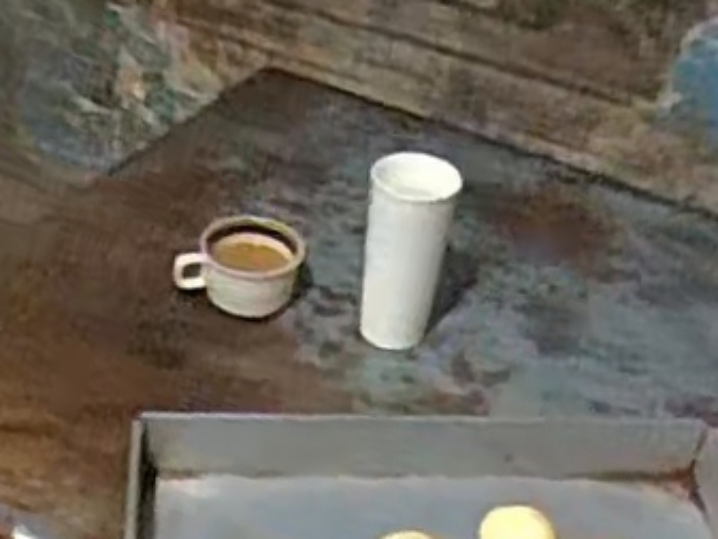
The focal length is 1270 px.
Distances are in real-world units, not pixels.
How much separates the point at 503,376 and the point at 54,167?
3.494 ft

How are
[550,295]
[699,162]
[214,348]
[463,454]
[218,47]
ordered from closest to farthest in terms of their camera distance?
[463,454] → [214,348] → [550,295] → [699,162] → [218,47]

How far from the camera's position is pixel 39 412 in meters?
1.012

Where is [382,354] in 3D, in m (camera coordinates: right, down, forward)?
(0.020, 0.076, 1.146)

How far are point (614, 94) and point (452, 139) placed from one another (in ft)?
0.592

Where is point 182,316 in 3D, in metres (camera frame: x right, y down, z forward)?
(-0.159, 0.042, 1.138)

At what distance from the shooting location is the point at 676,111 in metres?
1.413

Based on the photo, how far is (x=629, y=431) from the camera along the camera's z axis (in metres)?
1.010

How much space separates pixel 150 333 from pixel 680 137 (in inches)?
25.30

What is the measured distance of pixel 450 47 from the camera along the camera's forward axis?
1.508m

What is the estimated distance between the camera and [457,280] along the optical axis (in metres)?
1.225

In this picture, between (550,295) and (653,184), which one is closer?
(550,295)

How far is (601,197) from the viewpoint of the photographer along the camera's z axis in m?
1.411

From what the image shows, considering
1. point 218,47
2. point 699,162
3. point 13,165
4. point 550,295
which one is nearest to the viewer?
point 550,295

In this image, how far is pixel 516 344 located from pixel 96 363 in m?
0.384

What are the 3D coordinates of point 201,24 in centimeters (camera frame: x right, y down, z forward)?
(-20.5, -32.0, 165.4)

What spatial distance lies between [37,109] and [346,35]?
0.583 meters

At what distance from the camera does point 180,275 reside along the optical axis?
1163mm

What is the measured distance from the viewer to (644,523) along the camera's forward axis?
992mm

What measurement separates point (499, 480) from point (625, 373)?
0.774 feet

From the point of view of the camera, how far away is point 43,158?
198.9 centimetres

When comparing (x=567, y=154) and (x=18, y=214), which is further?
(x=18, y=214)
